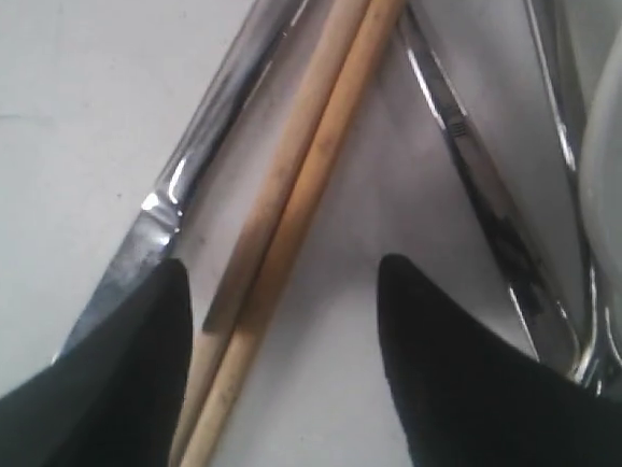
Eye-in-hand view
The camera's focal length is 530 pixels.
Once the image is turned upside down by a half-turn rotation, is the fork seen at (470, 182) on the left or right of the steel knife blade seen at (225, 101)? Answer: left
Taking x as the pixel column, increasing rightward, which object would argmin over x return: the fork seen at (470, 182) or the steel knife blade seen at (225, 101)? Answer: the steel knife blade
